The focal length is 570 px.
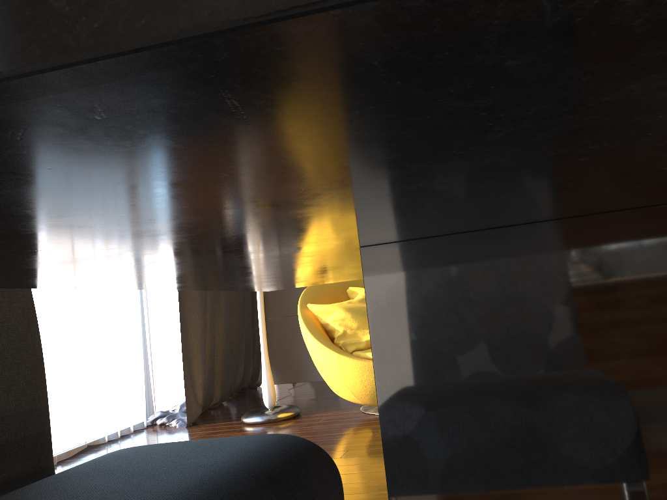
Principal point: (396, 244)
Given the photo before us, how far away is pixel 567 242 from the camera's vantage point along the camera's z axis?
56 cm

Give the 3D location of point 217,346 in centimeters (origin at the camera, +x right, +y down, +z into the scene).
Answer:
(-155, 89, 496)

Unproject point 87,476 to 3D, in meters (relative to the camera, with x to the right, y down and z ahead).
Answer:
(-0.39, 0.29, 0.73)

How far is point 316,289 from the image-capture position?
407 cm

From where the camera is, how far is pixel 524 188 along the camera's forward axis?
1.22 feet

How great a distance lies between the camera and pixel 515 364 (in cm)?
56

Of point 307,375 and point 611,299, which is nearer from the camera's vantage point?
point 611,299

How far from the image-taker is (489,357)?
562 millimetres

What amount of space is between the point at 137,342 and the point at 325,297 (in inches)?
56.5

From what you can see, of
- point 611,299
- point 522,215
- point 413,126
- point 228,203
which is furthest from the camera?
point 611,299

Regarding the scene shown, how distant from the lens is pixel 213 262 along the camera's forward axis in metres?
0.57

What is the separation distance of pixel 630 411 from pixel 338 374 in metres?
2.96

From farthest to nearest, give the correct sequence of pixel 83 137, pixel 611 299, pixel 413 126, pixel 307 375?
pixel 307 375, pixel 611 299, pixel 413 126, pixel 83 137

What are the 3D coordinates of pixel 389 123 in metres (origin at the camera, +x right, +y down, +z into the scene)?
(0.00, -0.04, 0.21)

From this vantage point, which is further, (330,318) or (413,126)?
(330,318)

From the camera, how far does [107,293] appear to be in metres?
3.95

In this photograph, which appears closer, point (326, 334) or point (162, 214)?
point (162, 214)

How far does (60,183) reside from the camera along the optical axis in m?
0.24

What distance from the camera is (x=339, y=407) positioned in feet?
13.3

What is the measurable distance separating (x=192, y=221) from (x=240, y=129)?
0.56ft

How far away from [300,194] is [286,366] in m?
5.97

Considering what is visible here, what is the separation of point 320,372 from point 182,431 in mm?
1127

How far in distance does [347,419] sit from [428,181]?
11.4 ft
